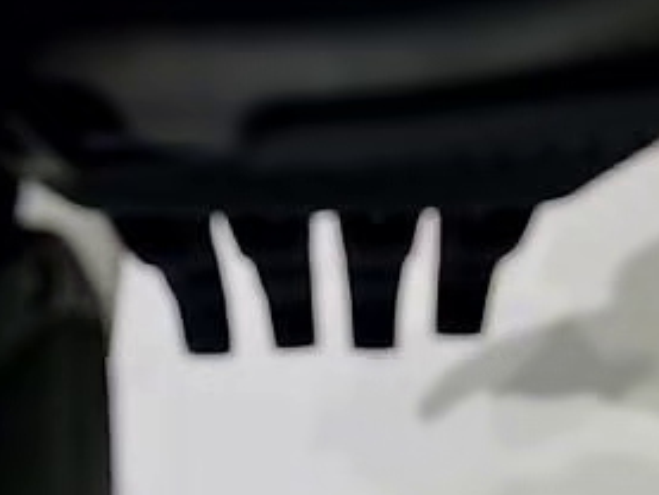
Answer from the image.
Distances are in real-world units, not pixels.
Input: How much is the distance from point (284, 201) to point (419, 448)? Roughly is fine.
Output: about 23 cm
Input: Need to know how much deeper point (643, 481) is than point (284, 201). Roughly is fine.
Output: about 13 cm
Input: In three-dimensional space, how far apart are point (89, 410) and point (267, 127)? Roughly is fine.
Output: about 5 cm
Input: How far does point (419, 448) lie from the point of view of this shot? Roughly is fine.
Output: about 28 cm
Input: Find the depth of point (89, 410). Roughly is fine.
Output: about 9 cm
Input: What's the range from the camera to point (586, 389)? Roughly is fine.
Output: about 23 cm
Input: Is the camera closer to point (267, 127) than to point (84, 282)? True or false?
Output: true
